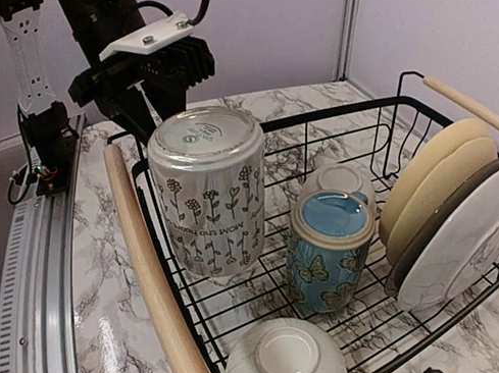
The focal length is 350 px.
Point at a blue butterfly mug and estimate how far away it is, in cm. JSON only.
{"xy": [333, 223], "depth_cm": 32.9}
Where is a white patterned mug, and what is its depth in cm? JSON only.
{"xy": [205, 152], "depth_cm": 22.2}
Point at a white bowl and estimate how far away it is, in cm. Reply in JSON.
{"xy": [287, 364], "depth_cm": 27.6}
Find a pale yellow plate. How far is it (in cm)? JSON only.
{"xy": [470, 128], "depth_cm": 34.0}
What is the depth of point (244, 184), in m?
0.241
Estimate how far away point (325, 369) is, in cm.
28.3
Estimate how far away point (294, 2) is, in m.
0.804
